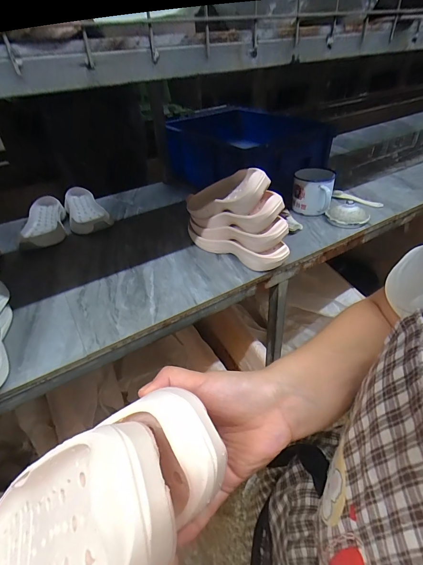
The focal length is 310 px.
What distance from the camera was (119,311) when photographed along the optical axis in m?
0.56

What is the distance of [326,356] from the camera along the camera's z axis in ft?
0.87

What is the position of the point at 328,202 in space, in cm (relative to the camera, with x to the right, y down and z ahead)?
(29.8, -20.3, 78.4)

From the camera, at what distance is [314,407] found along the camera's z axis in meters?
0.23

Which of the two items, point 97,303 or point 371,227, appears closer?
point 97,303

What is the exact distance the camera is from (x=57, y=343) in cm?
51.7

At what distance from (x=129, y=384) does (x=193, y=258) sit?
627 mm

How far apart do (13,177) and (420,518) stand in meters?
2.19

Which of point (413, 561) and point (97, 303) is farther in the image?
point (97, 303)

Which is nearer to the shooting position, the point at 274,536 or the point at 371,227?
the point at 274,536

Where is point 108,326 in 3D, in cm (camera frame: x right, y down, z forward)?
(-18.0, 7.6, 53.6)

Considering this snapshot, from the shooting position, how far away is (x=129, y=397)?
43.71 inches

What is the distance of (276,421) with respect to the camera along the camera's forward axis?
0.22 m

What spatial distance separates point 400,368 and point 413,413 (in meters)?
0.03

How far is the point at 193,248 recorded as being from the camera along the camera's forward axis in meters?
0.73

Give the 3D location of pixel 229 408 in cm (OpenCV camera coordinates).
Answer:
(1.3, 9.1, 22.1)

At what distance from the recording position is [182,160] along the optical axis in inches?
41.24

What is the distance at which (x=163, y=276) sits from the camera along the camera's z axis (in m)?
0.64

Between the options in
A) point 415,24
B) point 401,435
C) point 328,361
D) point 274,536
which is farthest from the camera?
point 415,24

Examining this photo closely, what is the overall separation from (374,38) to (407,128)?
1596mm

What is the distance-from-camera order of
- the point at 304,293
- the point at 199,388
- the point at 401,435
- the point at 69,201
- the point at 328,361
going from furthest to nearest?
the point at 304,293 > the point at 69,201 > the point at 328,361 > the point at 199,388 > the point at 401,435

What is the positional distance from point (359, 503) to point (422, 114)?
7.080 ft

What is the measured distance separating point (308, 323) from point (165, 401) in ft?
3.97
